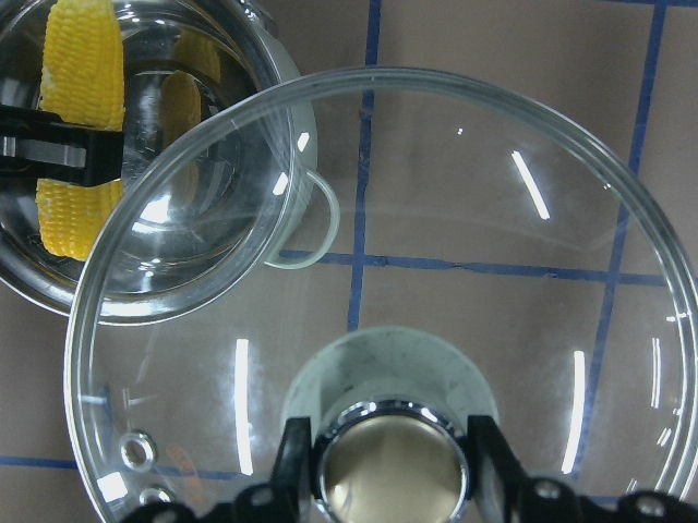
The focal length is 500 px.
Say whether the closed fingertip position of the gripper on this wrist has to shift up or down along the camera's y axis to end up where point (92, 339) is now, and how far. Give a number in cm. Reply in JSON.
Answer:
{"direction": "up", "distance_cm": 2.9}

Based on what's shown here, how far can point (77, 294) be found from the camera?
0.192 meters

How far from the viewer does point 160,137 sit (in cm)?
41.0

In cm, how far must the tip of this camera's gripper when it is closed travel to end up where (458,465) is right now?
3.3

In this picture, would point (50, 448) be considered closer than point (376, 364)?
No

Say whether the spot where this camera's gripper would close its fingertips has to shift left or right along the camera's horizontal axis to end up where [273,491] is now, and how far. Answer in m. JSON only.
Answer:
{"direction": "left", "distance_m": 0.029}

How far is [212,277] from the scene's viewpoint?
0.338 meters

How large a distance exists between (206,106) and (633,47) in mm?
358

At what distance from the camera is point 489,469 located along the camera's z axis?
0.424 feet

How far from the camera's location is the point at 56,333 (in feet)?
1.606

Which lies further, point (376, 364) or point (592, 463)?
point (592, 463)

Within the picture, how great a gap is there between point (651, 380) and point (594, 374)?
53 mm

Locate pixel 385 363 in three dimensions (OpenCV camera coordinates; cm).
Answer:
(0.9, 3.1, 15.0)

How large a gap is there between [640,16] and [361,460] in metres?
0.449

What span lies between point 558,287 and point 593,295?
34 millimetres

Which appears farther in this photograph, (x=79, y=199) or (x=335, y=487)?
(x=79, y=199)

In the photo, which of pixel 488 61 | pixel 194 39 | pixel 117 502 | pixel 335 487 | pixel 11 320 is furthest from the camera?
pixel 11 320

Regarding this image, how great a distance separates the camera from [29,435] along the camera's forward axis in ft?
1.686

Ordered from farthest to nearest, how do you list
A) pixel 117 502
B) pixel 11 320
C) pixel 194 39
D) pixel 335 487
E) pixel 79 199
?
1. pixel 11 320
2. pixel 194 39
3. pixel 79 199
4. pixel 117 502
5. pixel 335 487

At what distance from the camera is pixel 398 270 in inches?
18.42

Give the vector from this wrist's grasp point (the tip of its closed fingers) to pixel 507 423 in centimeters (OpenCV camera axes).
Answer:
(13.3, 9.6, 31.7)

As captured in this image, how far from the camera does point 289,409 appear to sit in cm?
15.9

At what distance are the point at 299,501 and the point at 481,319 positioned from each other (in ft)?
1.247

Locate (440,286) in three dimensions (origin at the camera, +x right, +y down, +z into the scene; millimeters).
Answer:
(79, 26, 470)

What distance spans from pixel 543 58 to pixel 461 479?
39.5cm

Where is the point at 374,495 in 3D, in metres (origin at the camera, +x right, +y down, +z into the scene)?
(0.005, 0.062, 0.131)

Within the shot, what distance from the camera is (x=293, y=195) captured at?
0.325 m
